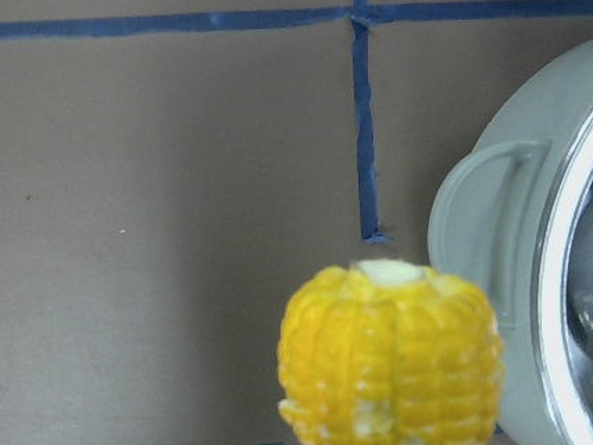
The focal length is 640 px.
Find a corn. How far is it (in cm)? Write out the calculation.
Location: (390, 385)
Edges: (281, 415), (496, 415)
Span in the image = 496 - 281 = 215 px
True span ~ 4.8 cm
Depth = focal length * true span / span in the image = 640 * 4.8 / 215 = 14.3 cm
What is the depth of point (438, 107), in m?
0.364
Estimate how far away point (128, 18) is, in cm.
34.1
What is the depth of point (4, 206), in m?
0.341
